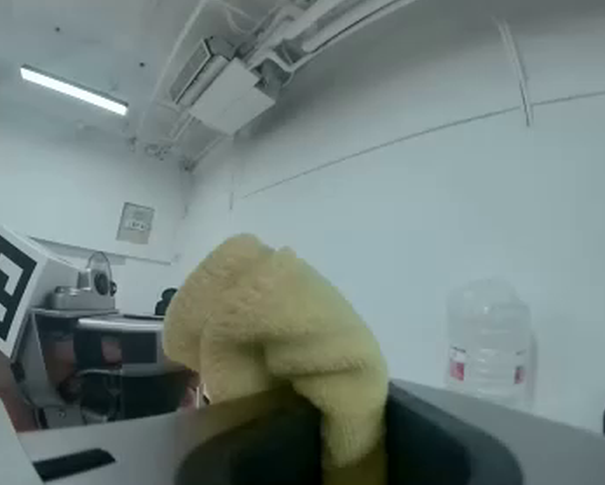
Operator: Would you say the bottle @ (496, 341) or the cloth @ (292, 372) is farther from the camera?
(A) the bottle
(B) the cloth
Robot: A
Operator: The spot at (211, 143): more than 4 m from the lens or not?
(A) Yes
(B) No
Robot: B
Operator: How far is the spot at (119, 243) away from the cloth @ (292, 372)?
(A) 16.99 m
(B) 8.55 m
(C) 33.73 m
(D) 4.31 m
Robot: D
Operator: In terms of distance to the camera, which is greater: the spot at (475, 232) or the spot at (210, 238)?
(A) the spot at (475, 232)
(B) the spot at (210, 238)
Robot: B
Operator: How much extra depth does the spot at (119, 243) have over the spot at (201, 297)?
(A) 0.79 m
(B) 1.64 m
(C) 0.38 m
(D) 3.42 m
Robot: D
